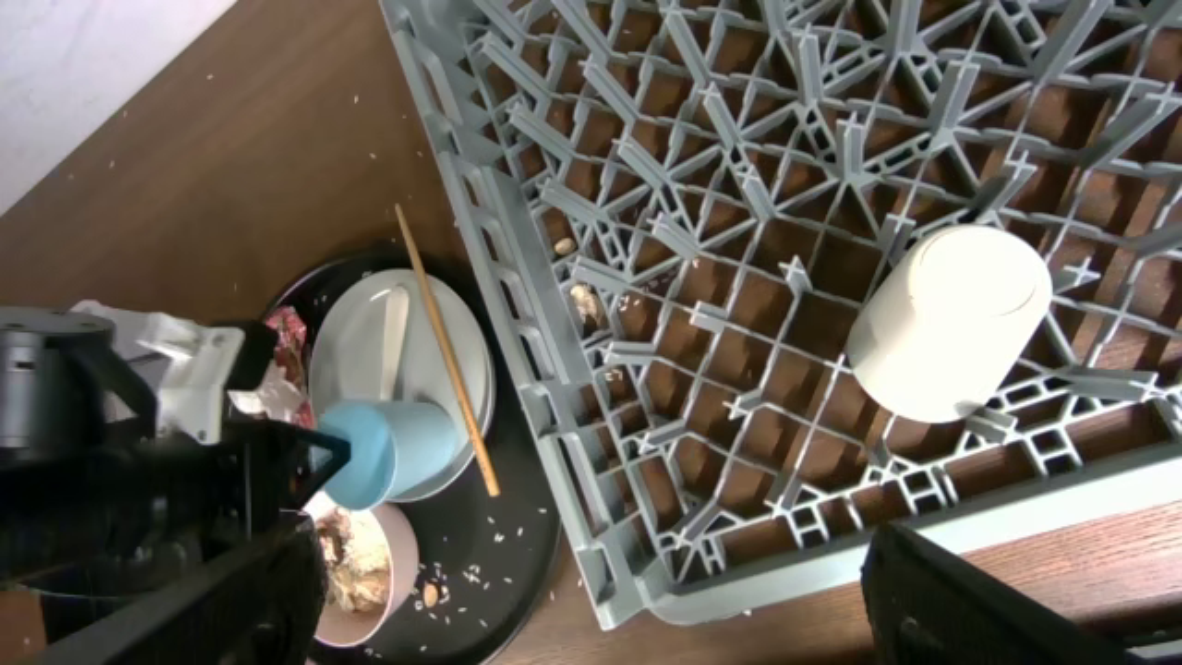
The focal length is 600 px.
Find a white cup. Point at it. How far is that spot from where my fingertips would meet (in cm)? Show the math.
Where the fingertips would meet: pixel (584, 552), depth ≈ 9.5 cm
White cup: pixel (952, 318), depth ≈ 25.5 cm
Forward = object depth − fingertip depth = 25.5 − 9.5 = 16.0 cm
Right of the fingertips ≈ 15.7 cm
Down from the fingertips ≈ -4.0 cm
Straight-line distance = √(forward² + right² + down²) = √(16.0² + 15.7² + (-4.0)²) = 22.8 cm
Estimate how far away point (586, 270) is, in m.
0.412
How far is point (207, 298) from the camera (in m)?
0.613
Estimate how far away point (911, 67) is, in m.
0.349
